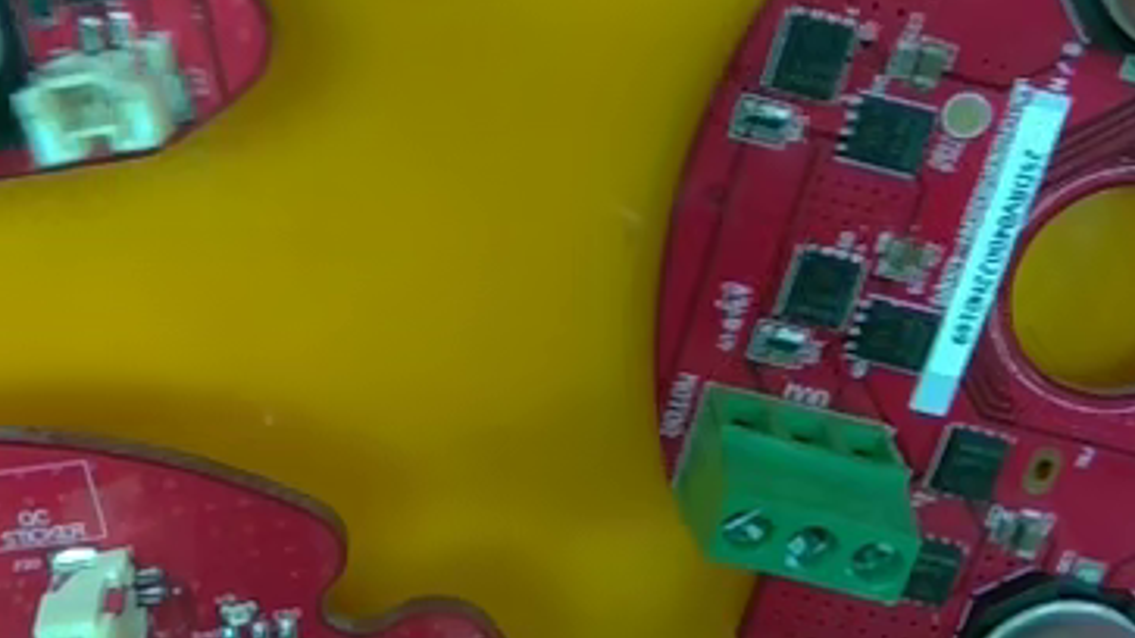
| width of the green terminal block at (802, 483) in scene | 0.019 m |
